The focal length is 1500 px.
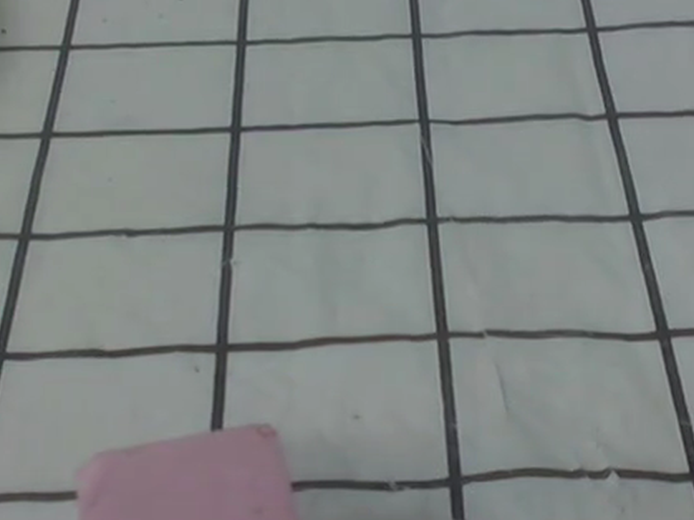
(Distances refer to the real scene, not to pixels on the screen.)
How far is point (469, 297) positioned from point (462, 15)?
0.384 ft

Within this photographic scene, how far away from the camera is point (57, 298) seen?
1.120 ft

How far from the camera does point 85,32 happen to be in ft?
1.396

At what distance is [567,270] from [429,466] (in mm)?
67

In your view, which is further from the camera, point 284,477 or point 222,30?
point 222,30

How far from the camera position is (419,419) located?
30.9 cm

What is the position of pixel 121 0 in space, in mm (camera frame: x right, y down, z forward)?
(-65, -75, 437)

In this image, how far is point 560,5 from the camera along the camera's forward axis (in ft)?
1.406

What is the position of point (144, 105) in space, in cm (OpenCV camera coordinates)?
(-5.3, -4.1, 39.8)

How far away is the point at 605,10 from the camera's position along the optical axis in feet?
1.393

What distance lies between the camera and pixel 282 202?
365mm

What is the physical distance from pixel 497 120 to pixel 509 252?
0.171 ft

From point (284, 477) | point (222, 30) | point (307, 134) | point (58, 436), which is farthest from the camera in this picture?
point (222, 30)

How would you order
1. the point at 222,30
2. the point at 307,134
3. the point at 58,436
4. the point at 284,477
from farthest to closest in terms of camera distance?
the point at 222,30 → the point at 307,134 → the point at 58,436 → the point at 284,477

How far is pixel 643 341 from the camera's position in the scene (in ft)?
1.065

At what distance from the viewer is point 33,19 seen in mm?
431

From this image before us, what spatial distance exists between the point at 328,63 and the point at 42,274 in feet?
0.348

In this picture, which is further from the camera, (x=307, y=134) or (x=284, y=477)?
(x=307, y=134)

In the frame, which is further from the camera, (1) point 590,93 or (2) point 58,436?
(1) point 590,93

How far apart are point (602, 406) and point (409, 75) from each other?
0.423ft

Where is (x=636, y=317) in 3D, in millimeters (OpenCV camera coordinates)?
(64, 13, 330)

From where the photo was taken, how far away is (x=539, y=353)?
12.71 inches
